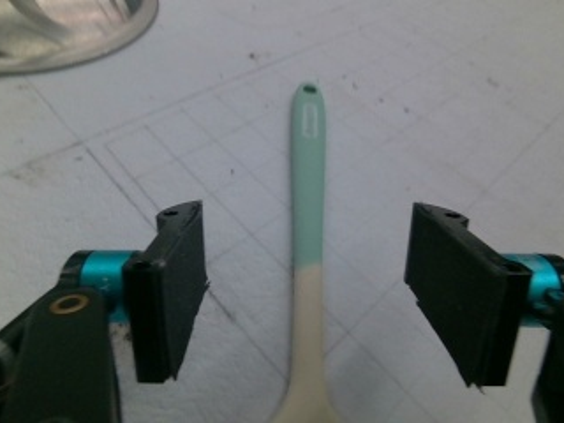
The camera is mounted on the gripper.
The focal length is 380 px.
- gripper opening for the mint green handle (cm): 1.4
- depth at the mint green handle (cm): 18.3
